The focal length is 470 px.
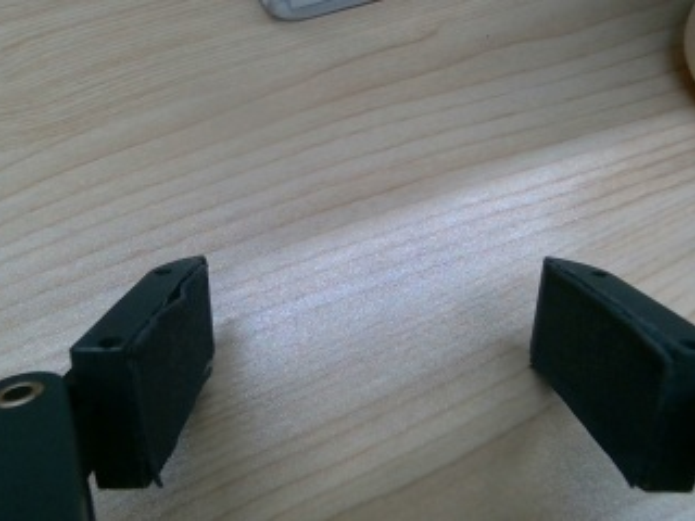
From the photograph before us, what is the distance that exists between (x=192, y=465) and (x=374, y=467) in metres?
0.037

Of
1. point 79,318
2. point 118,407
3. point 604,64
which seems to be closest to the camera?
point 118,407

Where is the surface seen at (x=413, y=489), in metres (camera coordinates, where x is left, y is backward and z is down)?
(-0.013, -0.093, 0.045)

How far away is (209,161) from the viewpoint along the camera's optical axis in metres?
0.131

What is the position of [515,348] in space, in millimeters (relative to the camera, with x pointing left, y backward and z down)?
(-38, -108, 20)

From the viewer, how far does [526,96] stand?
147 millimetres

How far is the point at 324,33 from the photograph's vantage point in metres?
0.160

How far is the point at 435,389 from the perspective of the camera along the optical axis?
0.102m

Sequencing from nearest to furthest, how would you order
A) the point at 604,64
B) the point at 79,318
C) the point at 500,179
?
the point at 79,318, the point at 500,179, the point at 604,64

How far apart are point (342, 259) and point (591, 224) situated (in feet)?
0.216

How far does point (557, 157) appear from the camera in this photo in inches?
5.34

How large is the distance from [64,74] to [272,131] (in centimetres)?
7.3

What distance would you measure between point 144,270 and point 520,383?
0.299 feet

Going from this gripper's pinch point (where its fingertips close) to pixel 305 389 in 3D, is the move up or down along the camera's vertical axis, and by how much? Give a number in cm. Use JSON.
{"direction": "down", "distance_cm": 2.0}

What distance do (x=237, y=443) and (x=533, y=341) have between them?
0.067 meters

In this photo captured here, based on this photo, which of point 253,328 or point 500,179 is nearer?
point 253,328

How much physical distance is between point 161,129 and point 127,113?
0.043 feet

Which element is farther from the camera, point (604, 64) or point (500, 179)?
point (604, 64)

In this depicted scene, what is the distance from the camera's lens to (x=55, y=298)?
109 mm

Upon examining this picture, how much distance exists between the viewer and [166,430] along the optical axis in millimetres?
70

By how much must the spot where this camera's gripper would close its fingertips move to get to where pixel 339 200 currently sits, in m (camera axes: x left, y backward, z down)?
(0.006, -0.012, -0.023)

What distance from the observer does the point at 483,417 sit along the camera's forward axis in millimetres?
100

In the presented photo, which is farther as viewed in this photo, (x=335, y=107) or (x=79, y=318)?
(x=335, y=107)

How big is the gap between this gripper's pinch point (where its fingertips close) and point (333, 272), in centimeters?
0.9

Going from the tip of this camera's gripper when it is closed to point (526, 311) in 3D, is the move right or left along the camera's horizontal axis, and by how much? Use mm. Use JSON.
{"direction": "right", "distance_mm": 38}

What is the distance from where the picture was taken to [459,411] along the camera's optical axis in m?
0.100

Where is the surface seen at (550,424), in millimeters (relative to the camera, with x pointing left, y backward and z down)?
(-42, -100, 34)
